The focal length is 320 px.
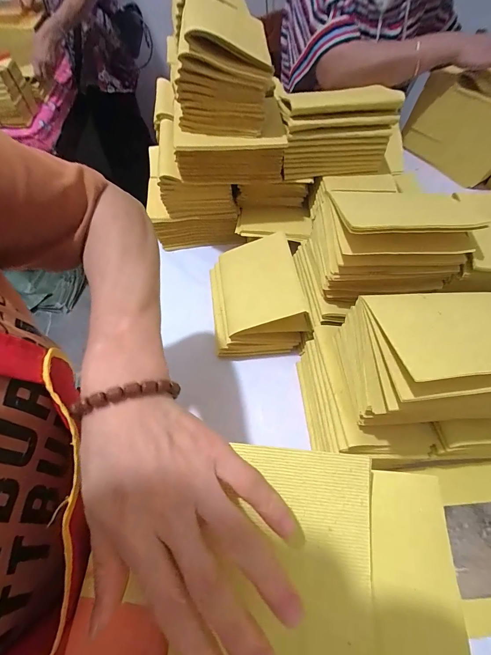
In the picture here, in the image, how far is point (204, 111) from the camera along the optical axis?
1.442 feet

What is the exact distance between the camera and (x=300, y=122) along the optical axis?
46.4 cm

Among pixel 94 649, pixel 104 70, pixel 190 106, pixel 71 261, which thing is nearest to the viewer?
pixel 94 649

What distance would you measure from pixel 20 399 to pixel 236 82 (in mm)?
433

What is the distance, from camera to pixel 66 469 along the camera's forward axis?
23.1 cm

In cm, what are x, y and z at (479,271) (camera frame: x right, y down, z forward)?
(29.2, -7.0, 40.2)

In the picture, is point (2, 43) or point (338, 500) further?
point (2, 43)

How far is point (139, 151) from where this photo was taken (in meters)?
1.41

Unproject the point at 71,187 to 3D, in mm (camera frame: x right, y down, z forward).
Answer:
(-129, -104, 240)

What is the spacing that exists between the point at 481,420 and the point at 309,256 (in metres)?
0.31

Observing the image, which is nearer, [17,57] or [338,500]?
[338,500]

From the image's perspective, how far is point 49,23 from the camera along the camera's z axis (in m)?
1.10

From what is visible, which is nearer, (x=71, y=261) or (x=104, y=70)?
(x=71, y=261)

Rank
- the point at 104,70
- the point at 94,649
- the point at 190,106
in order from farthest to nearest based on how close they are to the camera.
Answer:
1. the point at 104,70
2. the point at 190,106
3. the point at 94,649

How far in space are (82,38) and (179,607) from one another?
1.61 meters

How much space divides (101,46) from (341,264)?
136.7 centimetres

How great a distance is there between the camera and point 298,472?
0.20 m

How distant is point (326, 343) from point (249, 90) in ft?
1.12

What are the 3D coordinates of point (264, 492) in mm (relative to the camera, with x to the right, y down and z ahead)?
(10, 89, 173)

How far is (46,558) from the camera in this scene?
0.20 m

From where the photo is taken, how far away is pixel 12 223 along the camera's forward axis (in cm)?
21.3

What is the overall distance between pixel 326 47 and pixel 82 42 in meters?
0.96

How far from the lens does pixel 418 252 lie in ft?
1.25
